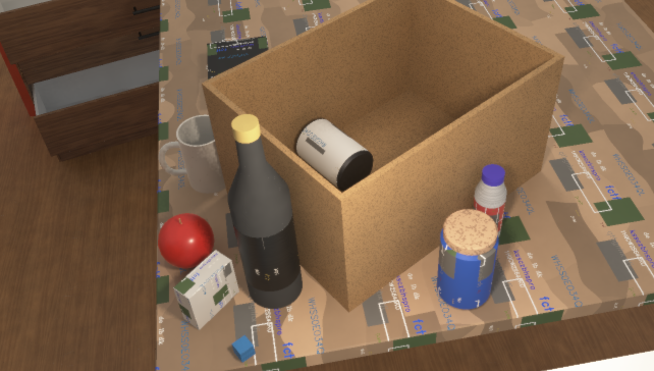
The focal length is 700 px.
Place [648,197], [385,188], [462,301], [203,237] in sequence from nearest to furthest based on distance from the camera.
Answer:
[385,188]
[462,301]
[203,237]
[648,197]

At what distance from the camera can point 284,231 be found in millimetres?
868

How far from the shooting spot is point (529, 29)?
54.72 inches

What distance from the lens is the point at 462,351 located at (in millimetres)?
1870

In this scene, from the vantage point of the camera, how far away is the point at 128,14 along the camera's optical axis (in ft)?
6.755

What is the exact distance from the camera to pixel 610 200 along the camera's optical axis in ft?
3.483

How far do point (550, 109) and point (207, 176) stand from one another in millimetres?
527

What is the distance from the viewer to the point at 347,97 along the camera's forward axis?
117.3cm

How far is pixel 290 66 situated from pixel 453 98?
302 millimetres

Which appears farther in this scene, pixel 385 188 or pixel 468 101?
pixel 468 101

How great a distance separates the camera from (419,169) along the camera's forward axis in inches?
34.18

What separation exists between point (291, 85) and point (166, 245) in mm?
305

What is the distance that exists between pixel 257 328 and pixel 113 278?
50.92 inches

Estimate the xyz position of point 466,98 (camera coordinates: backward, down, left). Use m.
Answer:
(-1.157, -0.144, -0.230)

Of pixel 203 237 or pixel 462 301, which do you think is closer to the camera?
pixel 462 301

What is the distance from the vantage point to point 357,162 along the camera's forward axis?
1.065 m

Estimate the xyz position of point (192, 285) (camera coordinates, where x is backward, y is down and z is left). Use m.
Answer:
(-0.909, 0.129, 0.174)

